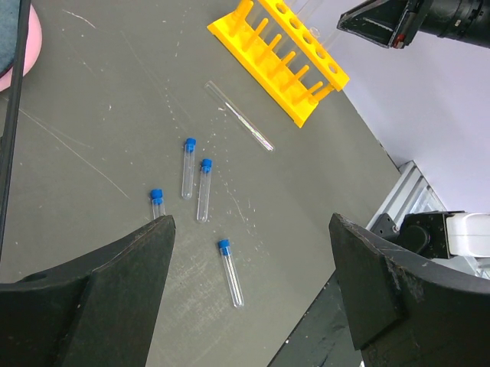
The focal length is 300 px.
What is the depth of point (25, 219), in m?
0.288
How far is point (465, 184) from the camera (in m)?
0.674
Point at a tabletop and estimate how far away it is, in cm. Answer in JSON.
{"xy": [92, 115], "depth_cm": 35.6}
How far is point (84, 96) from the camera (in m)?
0.359
